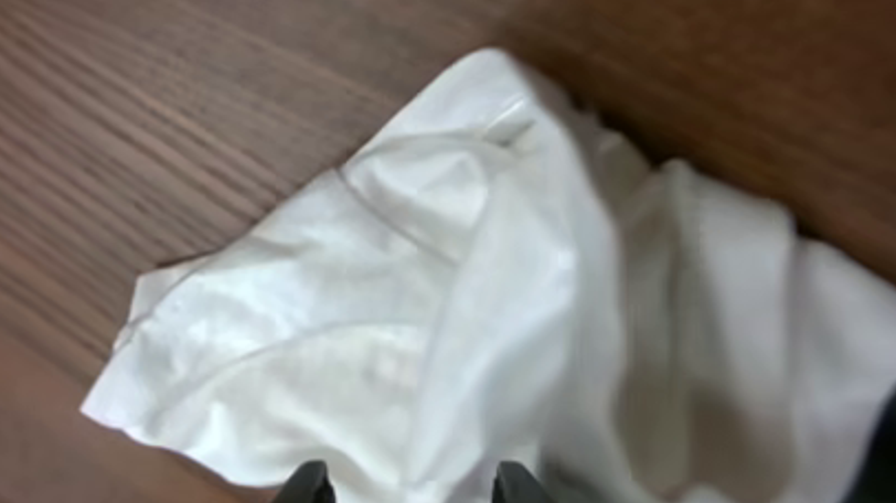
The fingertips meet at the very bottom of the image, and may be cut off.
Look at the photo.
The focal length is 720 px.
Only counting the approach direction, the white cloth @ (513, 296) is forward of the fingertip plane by 4cm.
